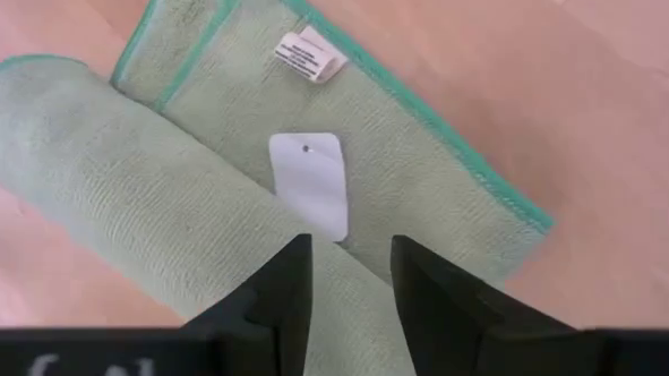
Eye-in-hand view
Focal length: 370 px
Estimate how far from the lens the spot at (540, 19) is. 138 millimeters
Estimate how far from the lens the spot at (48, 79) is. 158 millimeters
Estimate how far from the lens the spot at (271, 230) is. 147 millimeters
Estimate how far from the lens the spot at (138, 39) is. 194 millimeters
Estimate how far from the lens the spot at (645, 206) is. 134 millimeters
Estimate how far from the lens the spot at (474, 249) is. 152 millimeters
